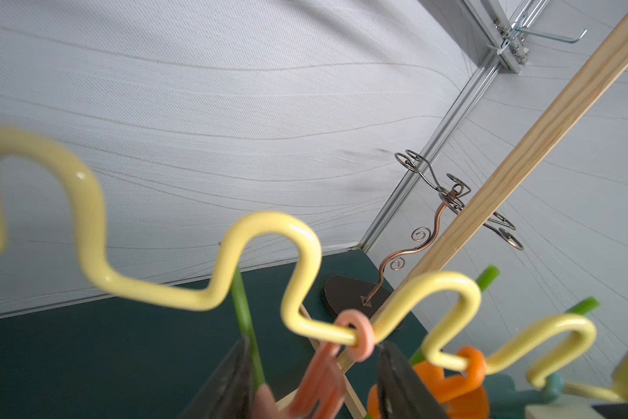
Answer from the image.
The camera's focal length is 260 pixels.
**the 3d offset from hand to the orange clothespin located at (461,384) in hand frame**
The move is 5.2 centimeters to the right, 0.5 centimeters down and 0.7 centimeters back.

